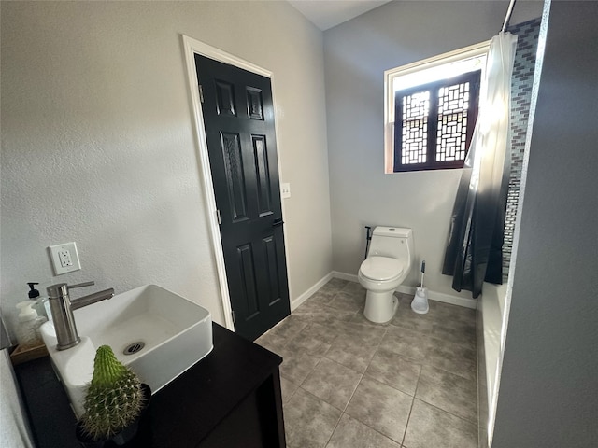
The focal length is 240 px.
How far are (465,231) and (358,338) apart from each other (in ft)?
3.89

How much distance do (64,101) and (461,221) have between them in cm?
252

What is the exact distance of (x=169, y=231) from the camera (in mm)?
1354

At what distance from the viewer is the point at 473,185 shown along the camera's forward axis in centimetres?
182

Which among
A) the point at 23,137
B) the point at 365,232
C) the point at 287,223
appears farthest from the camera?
the point at 365,232

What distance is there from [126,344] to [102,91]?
3.55 ft

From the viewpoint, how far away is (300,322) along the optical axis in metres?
2.11

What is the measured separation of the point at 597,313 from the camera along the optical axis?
614 millimetres

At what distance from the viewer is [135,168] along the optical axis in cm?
120

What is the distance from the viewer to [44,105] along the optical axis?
0.93 meters

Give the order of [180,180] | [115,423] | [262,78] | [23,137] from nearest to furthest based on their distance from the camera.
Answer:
[115,423] → [23,137] → [180,180] → [262,78]

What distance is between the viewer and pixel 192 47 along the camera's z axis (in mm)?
1368

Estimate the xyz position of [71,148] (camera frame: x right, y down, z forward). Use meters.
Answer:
(-0.96, -0.32, 1.00)

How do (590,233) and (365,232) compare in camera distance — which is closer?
(590,233)

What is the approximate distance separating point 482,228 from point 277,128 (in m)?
1.76

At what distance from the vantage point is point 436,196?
2.11 m

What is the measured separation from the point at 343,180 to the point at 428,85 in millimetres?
1093

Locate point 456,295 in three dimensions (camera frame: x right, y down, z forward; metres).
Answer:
(1.45, 0.66, 2.20)

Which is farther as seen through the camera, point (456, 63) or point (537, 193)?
point (456, 63)

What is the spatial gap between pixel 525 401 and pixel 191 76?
204 cm

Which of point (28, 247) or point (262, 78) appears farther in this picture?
point (262, 78)

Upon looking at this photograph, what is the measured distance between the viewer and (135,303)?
1.04 meters

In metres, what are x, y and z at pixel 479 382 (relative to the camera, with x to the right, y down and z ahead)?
(1.04, 0.91, 1.37)
